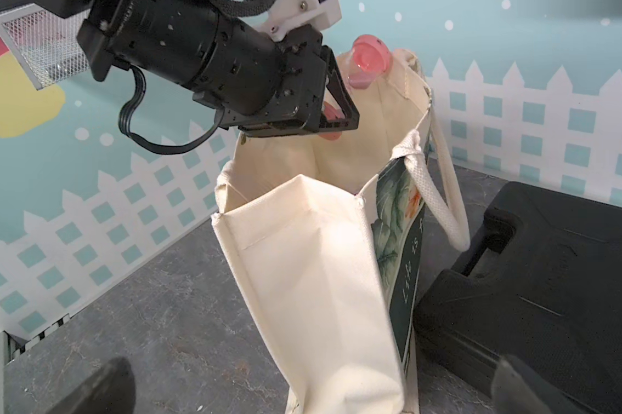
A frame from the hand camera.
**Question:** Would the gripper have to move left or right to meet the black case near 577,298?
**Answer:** right

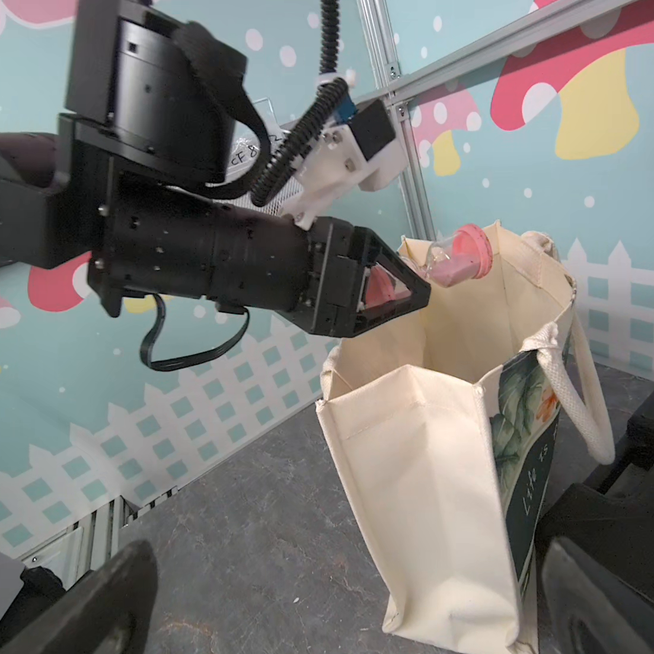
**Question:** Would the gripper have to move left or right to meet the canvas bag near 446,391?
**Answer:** right

